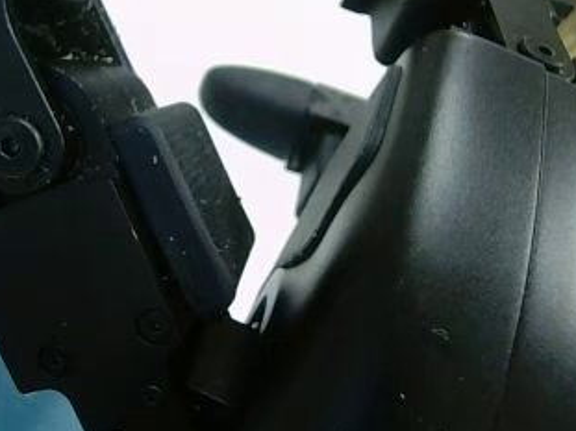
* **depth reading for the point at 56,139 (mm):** 66
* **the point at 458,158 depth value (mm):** 72
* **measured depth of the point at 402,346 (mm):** 61
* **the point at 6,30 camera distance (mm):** 63
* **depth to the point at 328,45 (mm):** 401
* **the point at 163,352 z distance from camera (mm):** 74
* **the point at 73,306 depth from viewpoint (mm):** 73
